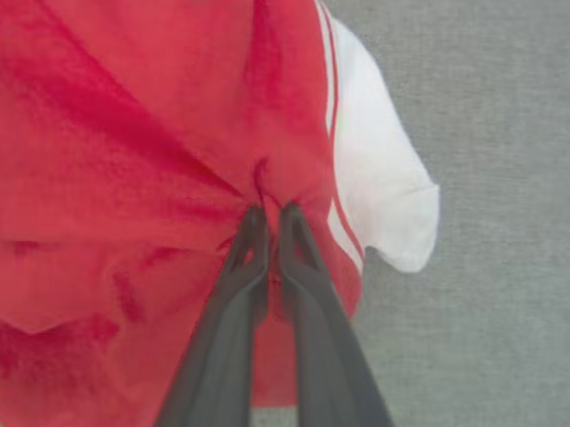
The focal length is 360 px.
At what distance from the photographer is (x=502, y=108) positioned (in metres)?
0.17

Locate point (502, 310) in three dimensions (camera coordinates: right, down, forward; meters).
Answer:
(0.100, 0.045, 0.162)

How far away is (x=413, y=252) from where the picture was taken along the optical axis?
146 millimetres

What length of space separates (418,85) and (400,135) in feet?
0.14

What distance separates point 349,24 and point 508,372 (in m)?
0.18

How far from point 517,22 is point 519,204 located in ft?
0.32

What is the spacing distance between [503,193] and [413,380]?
95 mm

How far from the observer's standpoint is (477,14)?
17.4 centimetres

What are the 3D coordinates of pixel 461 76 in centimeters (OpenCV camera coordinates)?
(8.8, -6.8, 16.9)

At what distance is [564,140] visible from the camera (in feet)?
0.55

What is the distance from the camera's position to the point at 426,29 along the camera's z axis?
0.560ft

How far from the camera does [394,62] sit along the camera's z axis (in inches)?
6.60

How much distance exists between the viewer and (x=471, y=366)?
0.528 feet

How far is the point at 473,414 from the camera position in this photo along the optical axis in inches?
6.33

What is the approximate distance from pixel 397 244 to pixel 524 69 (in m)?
0.12

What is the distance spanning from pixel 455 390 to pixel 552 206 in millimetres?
98

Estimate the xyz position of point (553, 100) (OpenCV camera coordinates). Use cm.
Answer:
(13.6, -5.7, 17.1)

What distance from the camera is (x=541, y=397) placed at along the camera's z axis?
0.533ft
